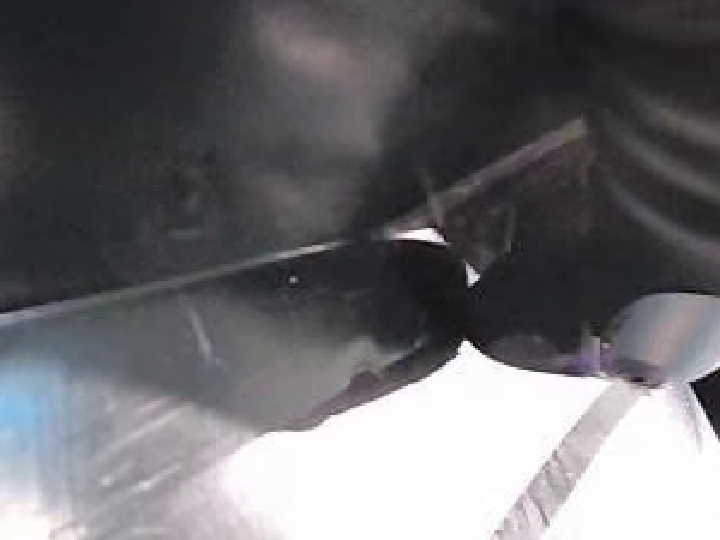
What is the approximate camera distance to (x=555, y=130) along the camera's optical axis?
0.351 feet

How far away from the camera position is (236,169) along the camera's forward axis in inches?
3.39

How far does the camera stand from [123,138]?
2.48 inches

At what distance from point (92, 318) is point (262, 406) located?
0.021 meters

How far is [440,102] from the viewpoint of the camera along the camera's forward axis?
0.095 metres

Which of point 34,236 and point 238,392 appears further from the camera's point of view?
point 238,392

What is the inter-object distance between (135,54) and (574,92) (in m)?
0.048

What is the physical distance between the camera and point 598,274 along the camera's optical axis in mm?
89

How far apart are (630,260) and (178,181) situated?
48 mm

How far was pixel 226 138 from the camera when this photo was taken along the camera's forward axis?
0.076 m

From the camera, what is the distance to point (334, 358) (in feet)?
0.283

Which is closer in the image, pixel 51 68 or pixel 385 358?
pixel 51 68

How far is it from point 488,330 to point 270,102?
4.7cm

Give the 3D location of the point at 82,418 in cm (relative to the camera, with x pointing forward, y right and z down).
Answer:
(6.5, -2.6, 1.4)

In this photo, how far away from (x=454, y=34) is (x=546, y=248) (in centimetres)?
3.2

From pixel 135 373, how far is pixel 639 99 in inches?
2.02

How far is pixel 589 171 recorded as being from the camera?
0.088m

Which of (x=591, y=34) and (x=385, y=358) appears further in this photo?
(x=385, y=358)

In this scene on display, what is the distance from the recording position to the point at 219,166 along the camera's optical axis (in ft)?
0.254

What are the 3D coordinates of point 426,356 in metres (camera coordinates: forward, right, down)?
(0.097, 0.008, 0.012)

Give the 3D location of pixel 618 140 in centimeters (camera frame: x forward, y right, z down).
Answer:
(7.8, 2.4, -1.2)
